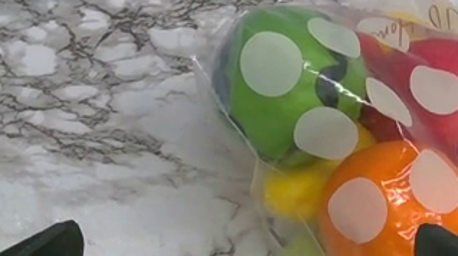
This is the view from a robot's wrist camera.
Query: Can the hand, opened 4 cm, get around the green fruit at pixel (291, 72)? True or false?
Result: False.
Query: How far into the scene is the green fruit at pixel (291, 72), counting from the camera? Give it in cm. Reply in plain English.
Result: About 25.6 cm from the camera.
